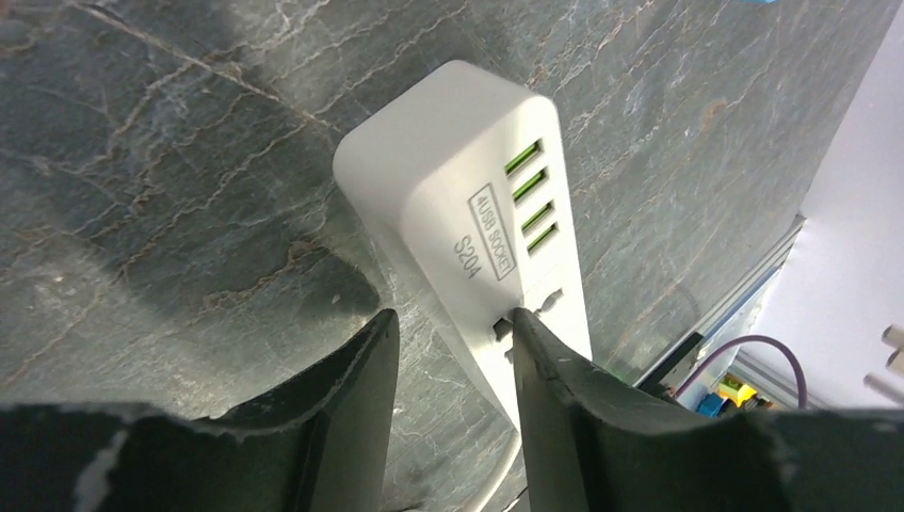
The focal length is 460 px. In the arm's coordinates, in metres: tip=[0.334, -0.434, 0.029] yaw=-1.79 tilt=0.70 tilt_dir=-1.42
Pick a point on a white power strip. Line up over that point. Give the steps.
White power strip: at (450, 164)
Where the gripper would land: (453, 315)
Error right in the picture ≈ -0.011 m
Error up in the picture ≈ 0.061 m
Picture right, in the arm's axes = (cos(yaw), sin(yaw)) = (cos(-1.79), sin(-1.79)) = (-0.217, -0.976)
Picture up, in the arm's axes = (-sin(yaw), cos(yaw)) = (0.976, -0.217)
Move = error right * picture right + error up * picture up = -0.011 * (-0.217, -0.976) + 0.061 * (0.976, -0.217) = (0.062, -0.003) m
New position = tip + move = (0.334, -0.434) + (0.062, -0.003) = (0.396, -0.437) m
Distance to move = sqrt(0.062^2 + (-0.003)^2) = 0.062 m
Lined up before moving (within 0.02 m)? 0.062 >= 0.02, so no
